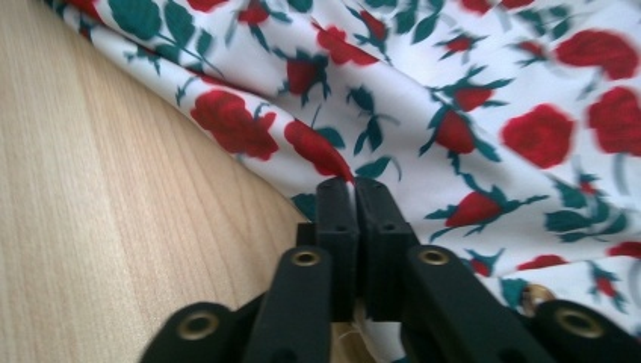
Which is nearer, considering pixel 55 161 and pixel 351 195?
pixel 351 195

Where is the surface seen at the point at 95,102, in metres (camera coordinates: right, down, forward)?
(-0.089, -0.032, 0.130)

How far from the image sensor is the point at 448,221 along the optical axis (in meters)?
0.109

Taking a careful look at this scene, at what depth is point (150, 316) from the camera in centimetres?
10.2

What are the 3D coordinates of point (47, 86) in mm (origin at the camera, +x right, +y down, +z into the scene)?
(-108, -37, 130)

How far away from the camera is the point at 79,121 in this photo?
0.126 m

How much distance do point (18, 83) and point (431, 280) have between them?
0.539 feet

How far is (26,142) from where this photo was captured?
11.9cm

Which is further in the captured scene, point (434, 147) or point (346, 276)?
point (434, 147)

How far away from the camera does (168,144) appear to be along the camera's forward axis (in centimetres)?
12.8

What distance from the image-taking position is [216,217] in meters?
0.119

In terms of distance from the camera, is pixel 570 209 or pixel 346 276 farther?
pixel 570 209

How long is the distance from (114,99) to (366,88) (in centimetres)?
10.2

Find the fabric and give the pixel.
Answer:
[455, 91]

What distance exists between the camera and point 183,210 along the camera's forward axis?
4.65 inches

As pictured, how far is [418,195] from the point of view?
0.110 m

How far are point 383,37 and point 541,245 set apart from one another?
0.104 metres
